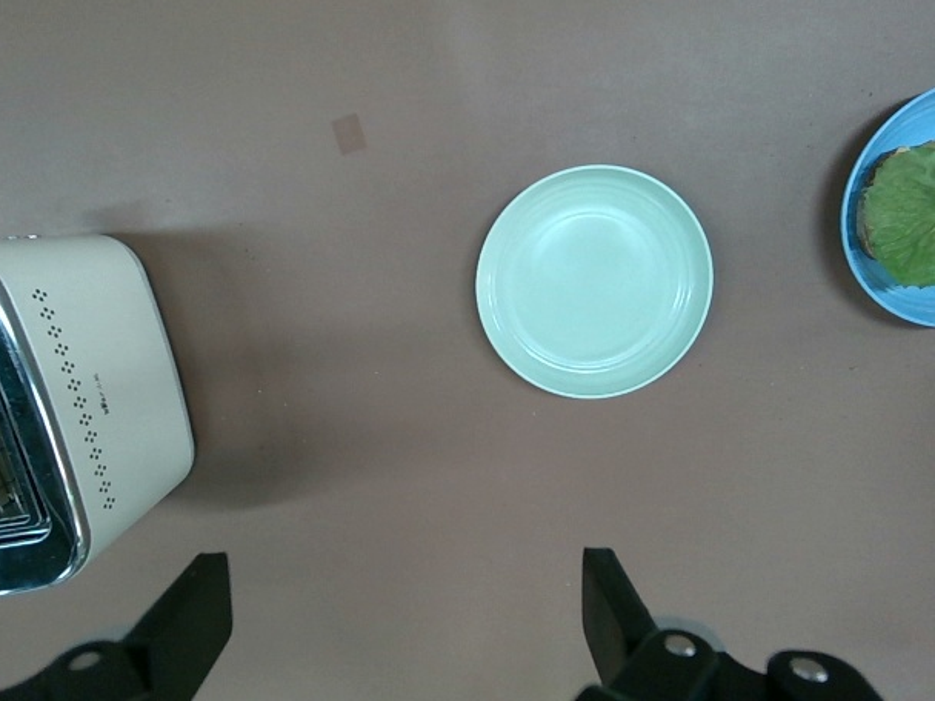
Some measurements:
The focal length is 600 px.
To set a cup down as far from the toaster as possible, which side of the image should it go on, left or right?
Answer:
right
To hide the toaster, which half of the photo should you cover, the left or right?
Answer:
left
